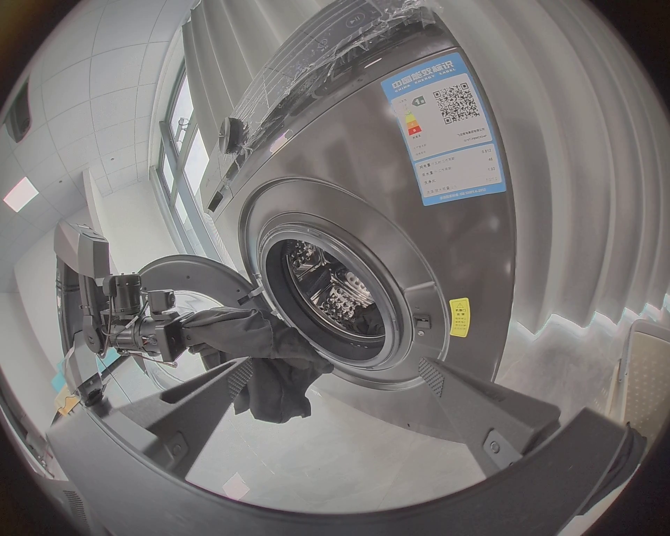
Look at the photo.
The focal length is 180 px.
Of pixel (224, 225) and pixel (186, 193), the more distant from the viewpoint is pixel (186, 193).
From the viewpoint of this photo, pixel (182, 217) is 268.7 centimeters away.
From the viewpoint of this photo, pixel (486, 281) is 13.2 centimeters away.
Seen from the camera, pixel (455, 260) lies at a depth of 14.3 centimeters.
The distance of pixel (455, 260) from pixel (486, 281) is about 3.6 centimeters.
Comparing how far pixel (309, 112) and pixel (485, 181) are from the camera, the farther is pixel (309, 112).
